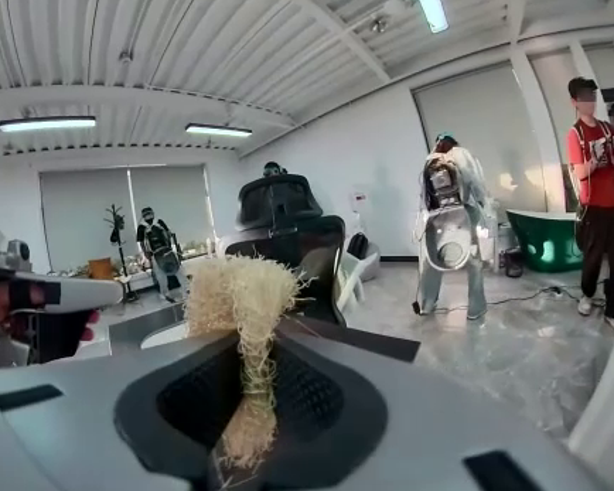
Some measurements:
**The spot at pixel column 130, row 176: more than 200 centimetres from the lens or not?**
yes

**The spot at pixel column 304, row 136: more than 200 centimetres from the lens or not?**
yes

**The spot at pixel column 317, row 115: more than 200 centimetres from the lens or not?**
yes

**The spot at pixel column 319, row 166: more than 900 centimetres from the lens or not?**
no

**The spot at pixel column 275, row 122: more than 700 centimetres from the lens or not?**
no

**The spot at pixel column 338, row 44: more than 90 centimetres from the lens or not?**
yes

